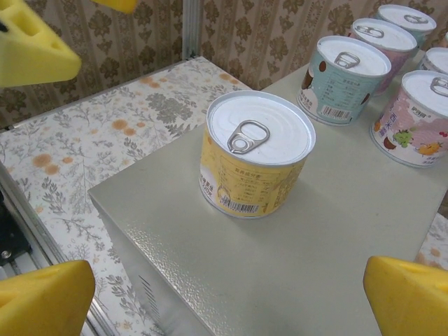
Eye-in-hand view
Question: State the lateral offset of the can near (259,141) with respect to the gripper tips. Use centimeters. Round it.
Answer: 2 centimeters to the right, approximately.

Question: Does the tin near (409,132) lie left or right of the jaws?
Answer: Going by the photo, right.

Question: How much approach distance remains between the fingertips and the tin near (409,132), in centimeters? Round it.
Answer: 17 centimeters from the fingertips.

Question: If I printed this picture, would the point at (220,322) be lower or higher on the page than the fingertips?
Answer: The point at (220,322) is lower in the picture.

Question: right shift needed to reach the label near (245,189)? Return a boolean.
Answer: True

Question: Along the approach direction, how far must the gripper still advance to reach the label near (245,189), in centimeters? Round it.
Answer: Something like 9 centimeters.

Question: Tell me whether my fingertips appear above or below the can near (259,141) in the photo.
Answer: In the photo, the fingertips are below the can near (259,141).

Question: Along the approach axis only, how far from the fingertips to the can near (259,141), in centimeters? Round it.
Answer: Still 9 centimeters.

